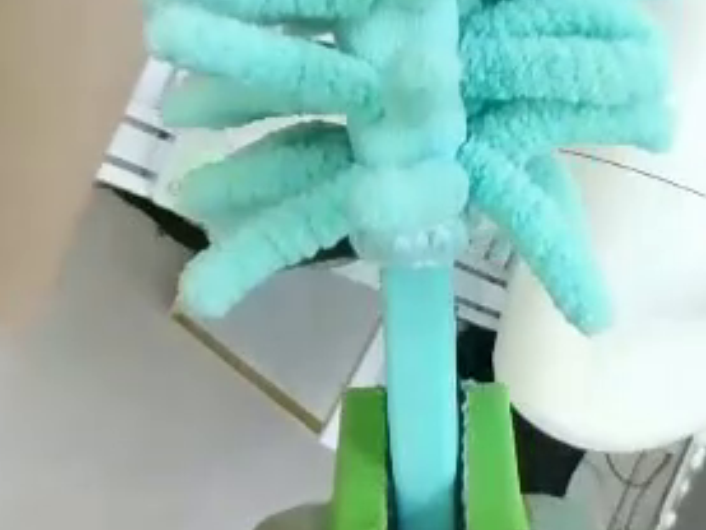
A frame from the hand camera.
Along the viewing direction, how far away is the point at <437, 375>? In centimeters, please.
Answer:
~12.2 cm.
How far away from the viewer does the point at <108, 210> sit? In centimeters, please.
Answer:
~143.9 cm.
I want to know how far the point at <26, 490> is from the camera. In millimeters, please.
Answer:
~1498 mm.
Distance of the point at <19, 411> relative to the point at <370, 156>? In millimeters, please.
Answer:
~1480 mm.
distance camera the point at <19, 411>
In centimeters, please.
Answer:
~145.0 cm.
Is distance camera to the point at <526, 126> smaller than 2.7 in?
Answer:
No.
